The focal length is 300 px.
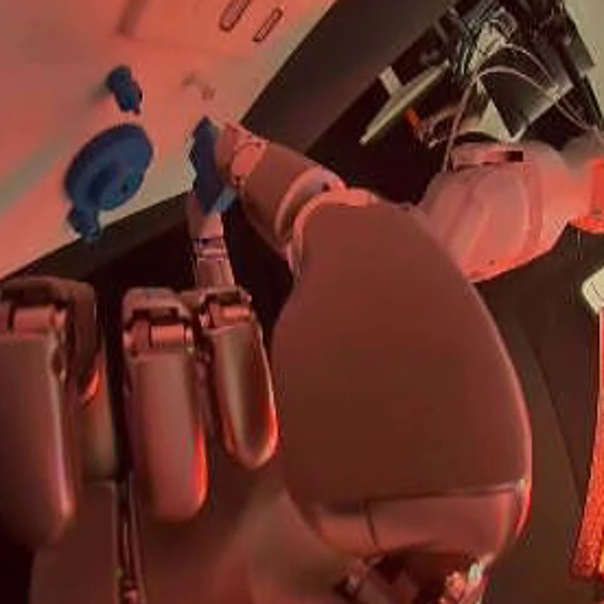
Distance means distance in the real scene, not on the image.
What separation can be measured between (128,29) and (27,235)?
0.443 feet

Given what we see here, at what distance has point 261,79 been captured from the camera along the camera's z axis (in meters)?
0.226

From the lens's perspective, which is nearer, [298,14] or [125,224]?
[298,14]

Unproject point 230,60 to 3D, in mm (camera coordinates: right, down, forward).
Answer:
(-47, -132, 169)

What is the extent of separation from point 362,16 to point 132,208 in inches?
11.08

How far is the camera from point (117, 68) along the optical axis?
0.105 meters

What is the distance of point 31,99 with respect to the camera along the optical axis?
76mm

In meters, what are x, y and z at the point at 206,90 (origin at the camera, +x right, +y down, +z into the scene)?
(-0.058, -0.103, 0.155)

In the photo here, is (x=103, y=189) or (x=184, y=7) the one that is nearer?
(x=184, y=7)

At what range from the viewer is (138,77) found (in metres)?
0.122

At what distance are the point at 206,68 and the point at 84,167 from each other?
92 mm

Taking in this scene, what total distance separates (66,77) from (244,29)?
0.103 metres

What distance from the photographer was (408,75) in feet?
4.464

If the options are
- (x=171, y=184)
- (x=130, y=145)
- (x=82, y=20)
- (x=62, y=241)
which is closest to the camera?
(x=82, y=20)

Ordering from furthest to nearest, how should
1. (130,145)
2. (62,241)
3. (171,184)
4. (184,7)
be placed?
(171,184) → (62,241) → (130,145) → (184,7)

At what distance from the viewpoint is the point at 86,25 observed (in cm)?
7.3

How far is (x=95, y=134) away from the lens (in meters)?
0.128

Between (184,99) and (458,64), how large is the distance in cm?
150.1

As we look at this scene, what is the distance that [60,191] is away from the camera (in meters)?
0.139

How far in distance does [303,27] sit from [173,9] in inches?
5.24

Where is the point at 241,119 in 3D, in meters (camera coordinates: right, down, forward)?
(-0.059, -0.146, 0.266)

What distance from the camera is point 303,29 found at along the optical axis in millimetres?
195
